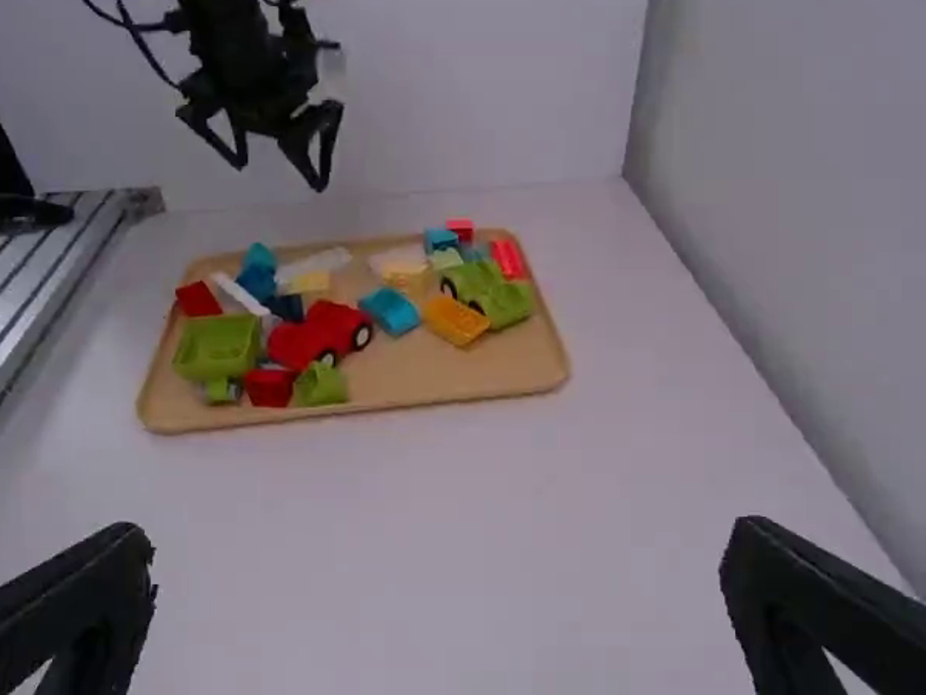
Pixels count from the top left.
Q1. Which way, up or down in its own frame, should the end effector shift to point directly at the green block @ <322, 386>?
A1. Down

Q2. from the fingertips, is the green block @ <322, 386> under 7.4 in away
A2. No

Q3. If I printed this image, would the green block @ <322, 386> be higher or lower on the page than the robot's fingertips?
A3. Higher

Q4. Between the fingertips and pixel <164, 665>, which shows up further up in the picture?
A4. The fingertips

